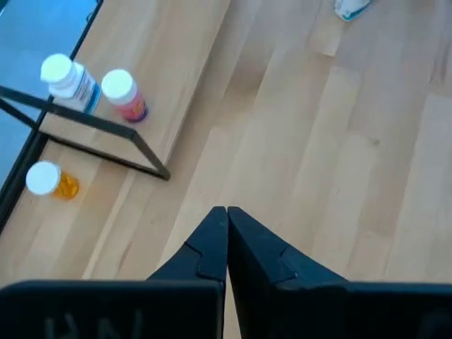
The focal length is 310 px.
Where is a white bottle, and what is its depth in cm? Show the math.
Position in the image: (73, 88)
Edges: (41, 68), (97, 100)
Size in pixels = √((97 - 41)² + (100 - 68)²) = 64 px
True size ≈ 8.1 cm
Depth = focal length × true size / size in pixels = 310 × 8.1 / 64 = 39.2 cm
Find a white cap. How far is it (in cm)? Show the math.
Position in the image: (44, 173)
Edges: (26, 178), (59, 178)
Size in pixels = 59 - 26 = 33 px
True size ≈ 4.5 cm
Depth = focal length × true size / size in pixels = 310 × 4.5 / 33 = 42.3 cm
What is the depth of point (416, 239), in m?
0.398
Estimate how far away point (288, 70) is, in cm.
47.8
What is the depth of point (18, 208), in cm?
46.0
